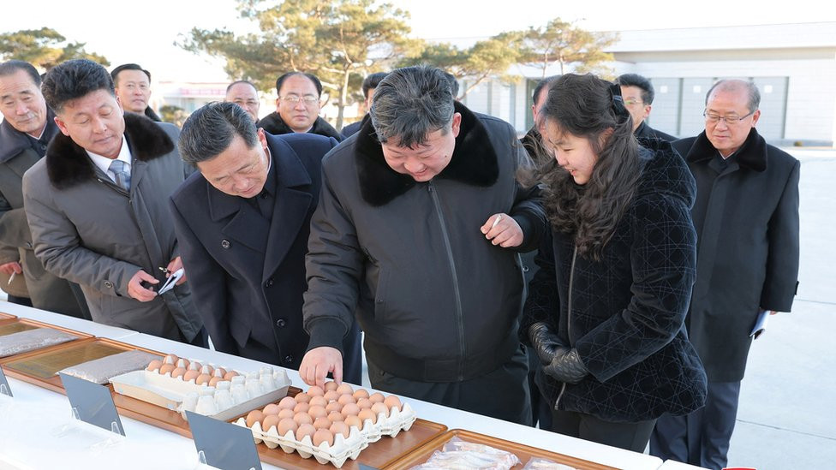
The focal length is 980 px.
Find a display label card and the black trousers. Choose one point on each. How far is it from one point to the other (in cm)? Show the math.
Display label card: pixel (92, 403), depth ≈ 231.3 cm
Black trousers: pixel (468, 392), depth ≈ 272.2 cm
Offset across the image ≈ 91.1 cm
Depth offset = 272.2 - 231.3 = 40.9 cm
Total distance = √(offset across the image² + depth offset²) = √(91.1² + 40.9²) = 99.9 cm
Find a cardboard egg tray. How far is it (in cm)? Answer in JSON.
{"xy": [339, 441], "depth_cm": 211.9}
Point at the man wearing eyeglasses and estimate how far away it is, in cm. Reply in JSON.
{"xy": [732, 261], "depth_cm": 348.3}
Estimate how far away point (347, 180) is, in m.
2.639
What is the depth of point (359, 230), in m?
2.645
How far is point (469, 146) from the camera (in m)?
2.620
